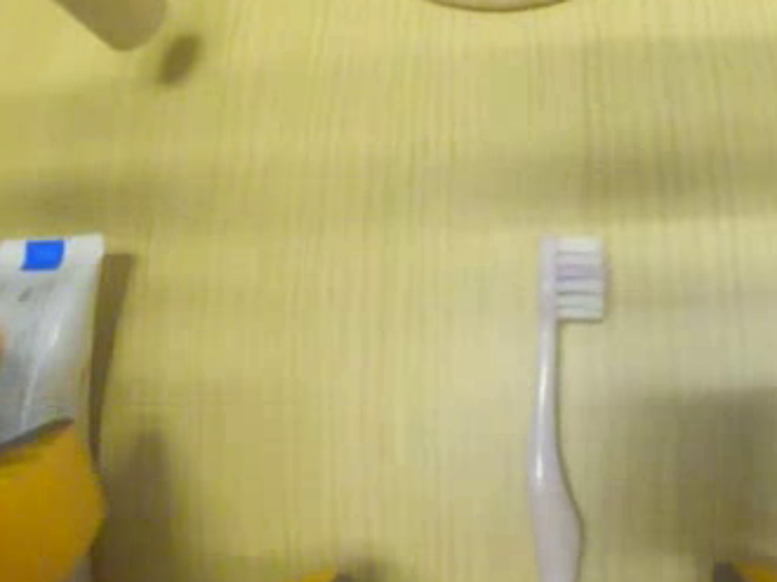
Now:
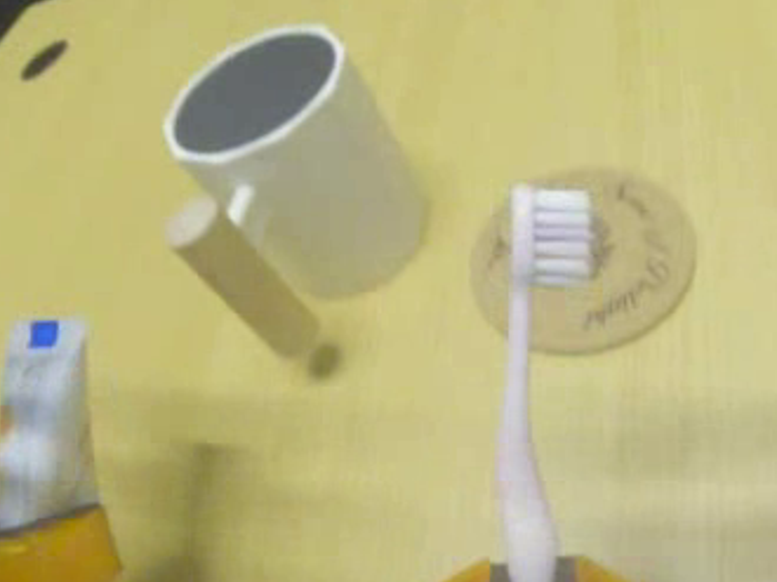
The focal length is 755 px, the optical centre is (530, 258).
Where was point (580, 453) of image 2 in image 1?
[530, 138]
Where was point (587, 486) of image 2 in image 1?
[544, 182]
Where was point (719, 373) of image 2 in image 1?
[712, 35]
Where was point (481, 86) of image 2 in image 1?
out of view
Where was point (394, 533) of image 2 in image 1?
[278, 269]
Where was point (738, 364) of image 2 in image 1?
[736, 24]
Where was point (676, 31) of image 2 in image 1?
out of view
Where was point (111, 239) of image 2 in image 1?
out of view
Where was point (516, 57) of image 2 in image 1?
out of view
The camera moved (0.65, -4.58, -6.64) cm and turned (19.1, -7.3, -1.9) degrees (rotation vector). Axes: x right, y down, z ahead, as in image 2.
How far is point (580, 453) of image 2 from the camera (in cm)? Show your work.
Match in image 1: (530, 138)
Lens distortion: too large to triangulate
Depth by eye ≈ 24.5 cm
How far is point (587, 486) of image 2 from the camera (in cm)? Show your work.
Match in image 1: (544, 182)
Lens distortion: too large to triangulate
Depth by eye ≈ 23.7 cm
